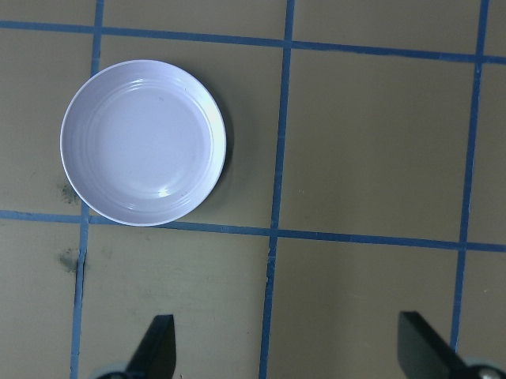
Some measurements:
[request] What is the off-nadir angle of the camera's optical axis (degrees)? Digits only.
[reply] 1
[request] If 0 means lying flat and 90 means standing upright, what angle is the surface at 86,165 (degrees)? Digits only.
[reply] 30
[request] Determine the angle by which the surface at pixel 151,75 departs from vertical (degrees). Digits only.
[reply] 52
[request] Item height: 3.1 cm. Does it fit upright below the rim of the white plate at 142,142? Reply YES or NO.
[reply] NO
